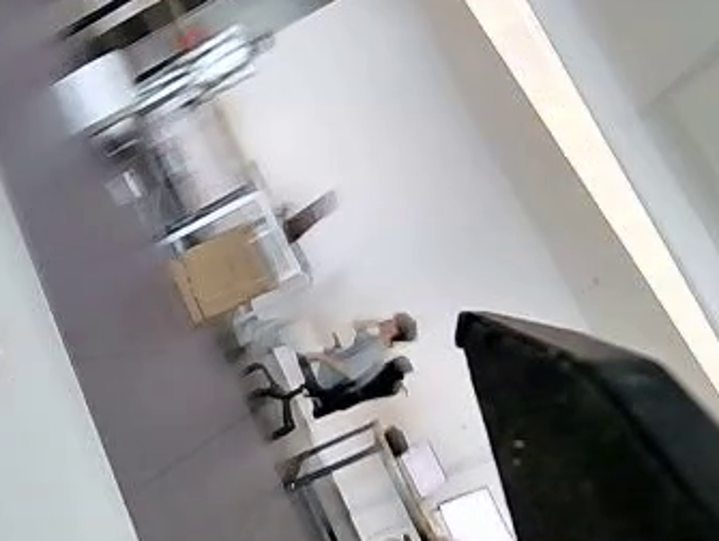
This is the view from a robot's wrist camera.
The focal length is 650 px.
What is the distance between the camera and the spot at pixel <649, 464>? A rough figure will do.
Approx. 7cm.
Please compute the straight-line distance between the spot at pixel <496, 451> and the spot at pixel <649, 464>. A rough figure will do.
Approx. 3cm.
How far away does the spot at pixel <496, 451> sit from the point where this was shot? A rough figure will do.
Approx. 10cm.
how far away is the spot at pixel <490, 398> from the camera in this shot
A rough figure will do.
Approx. 10cm.
